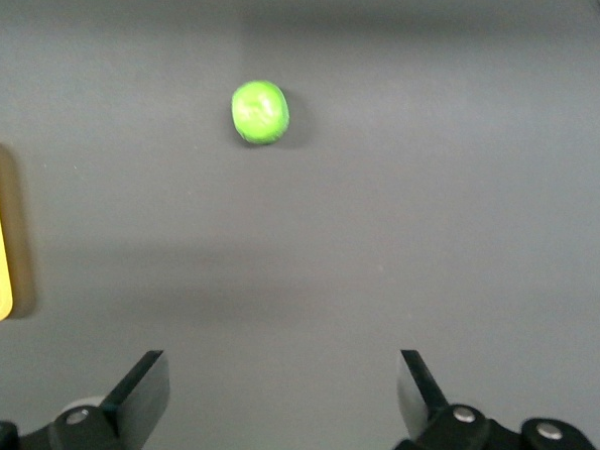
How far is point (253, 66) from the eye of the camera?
50.3 centimetres

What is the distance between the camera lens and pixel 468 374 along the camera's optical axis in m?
0.588

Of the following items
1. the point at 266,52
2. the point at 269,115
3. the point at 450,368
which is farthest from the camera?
the point at 450,368

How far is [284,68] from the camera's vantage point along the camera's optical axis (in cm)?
50.3

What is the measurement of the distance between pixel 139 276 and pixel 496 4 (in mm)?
599

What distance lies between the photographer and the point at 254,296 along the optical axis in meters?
0.569

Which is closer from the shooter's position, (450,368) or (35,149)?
(35,149)

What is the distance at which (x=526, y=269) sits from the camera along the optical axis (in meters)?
0.551

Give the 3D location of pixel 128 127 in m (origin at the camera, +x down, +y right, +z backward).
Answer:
(-0.131, -0.230, -0.523)

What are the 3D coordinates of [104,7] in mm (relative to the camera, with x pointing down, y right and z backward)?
(-276, -248, -492)

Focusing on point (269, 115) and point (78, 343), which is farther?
point (78, 343)

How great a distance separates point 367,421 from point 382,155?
41.0 centimetres

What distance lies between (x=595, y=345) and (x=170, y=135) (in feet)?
2.244

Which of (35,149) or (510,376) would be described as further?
(510,376)

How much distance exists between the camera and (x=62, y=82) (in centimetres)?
51.2

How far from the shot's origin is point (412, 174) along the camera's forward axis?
1.729ft

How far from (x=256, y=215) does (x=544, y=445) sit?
0.473m

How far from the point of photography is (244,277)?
0.563m

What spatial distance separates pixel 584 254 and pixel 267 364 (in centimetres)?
48.4

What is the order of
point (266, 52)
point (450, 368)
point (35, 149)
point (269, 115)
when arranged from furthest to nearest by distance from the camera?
1. point (450, 368)
2. point (35, 149)
3. point (266, 52)
4. point (269, 115)

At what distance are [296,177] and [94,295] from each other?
34.7 centimetres

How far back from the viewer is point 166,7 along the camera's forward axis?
0.490m

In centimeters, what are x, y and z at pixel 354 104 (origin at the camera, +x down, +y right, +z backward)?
(-15.8, 7.1, -51.0)
